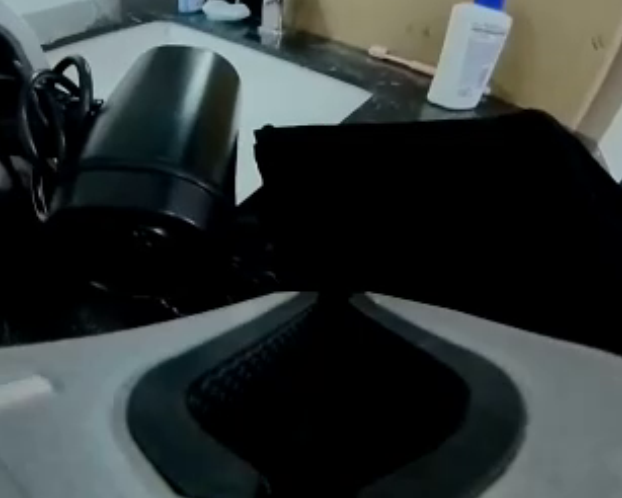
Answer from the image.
Q1. Tell me the depth offset from the surface at (213, 138) to the surface at (157, 31).
A1. 26.3 centimetres.

Q2. Let me know the depth of the surface at (347, 73).
A2. 32.4 centimetres.

Q3. How much distance separates the camera from the surface at (59, 29)?
A3. 34.1 centimetres.

Q4. Can you measure the surface at (499, 104) to the surface at (347, 73)?
A4. 20.0 centimetres.

Q5. The surface at (296, 108) and the surface at (159, 177): which of them is farther from the lens?
A5. The surface at (296, 108).

Q6. Depth estimate for the surface at (499, 104), please.
A6. 31.1 centimetres.

Q7. How long would a straight line from the surface at (59, 29) to the surface at (157, 31) be?
A7. 17.7 centimetres.

